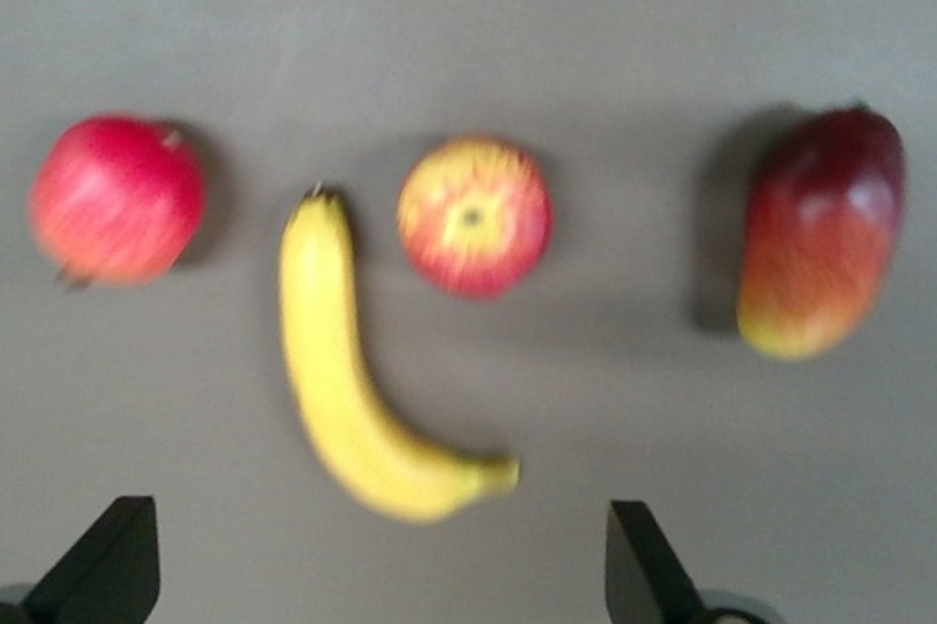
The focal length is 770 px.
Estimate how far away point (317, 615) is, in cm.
45.7
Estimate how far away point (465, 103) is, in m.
0.39
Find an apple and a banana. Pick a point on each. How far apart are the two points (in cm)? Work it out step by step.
Apple: pixel (473, 205), depth: about 33.5 cm
Banana: pixel (398, 471), depth: about 39.7 cm
Difference across the image: about 13.9 cm
Depth difference = 39.7 - 33.5 = 6.2 cm
Distance = sqrt(difference across the image^2 + depth difference^2) = sqrt(13.9^2 + 6.2^2) = 15.2 cm
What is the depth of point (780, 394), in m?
0.41
